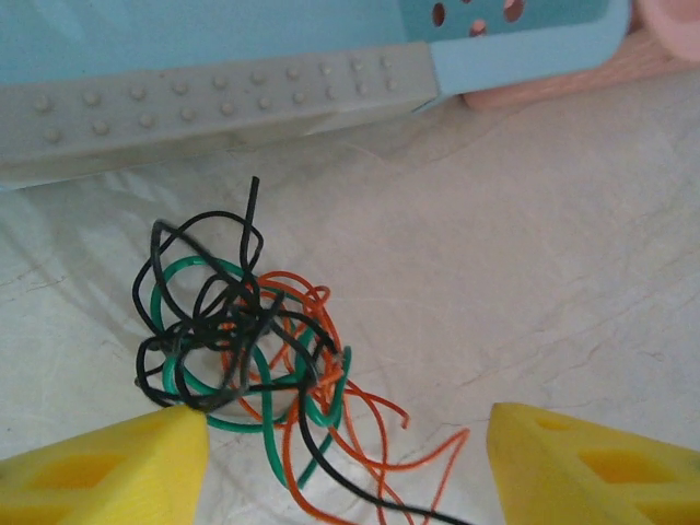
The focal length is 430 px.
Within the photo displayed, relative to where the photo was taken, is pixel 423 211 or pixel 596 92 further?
pixel 596 92

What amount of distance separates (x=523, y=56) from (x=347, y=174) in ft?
0.277

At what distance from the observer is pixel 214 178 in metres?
0.150

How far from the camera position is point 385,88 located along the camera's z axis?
81 millimetres

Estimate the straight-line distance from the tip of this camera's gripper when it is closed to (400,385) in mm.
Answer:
89

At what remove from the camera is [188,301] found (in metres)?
0.147

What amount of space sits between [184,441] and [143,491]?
0.016 metres

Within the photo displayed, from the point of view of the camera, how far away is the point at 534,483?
0.237 ft

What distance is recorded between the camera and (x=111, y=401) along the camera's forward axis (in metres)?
0.138

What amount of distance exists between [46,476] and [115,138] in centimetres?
5.3

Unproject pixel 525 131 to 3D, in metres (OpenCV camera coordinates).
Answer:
(0.086, -0.063, 0.202)

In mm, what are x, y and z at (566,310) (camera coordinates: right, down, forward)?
(110, 23, 211)

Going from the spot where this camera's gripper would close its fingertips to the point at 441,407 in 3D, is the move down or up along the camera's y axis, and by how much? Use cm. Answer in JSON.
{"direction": "down", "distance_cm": 2.7}

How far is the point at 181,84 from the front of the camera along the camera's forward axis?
6.6cm

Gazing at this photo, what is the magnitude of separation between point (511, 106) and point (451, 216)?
63 mm

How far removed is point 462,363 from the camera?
188 millimetres

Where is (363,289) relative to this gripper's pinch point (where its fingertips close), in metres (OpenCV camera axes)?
(0.007, -0.025, 0.078)

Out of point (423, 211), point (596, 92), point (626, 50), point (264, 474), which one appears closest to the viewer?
point (626, 50)

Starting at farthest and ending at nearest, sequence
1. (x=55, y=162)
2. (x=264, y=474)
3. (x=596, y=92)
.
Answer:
(x=596, y=92)
(x=264, y=474)
(x=55, y=162)

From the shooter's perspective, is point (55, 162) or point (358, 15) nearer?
point (55, 162)

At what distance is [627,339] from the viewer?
8.98 inches

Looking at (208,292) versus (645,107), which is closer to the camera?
(208,292)

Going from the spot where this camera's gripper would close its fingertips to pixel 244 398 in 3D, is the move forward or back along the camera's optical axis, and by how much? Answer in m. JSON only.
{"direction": "forward", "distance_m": 0.060}

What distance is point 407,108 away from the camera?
90 mm

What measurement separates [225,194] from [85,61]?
0.058 meters

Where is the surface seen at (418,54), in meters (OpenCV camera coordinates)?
(0.015, -0.041, 0.083)

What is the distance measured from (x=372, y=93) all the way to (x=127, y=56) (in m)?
0.101
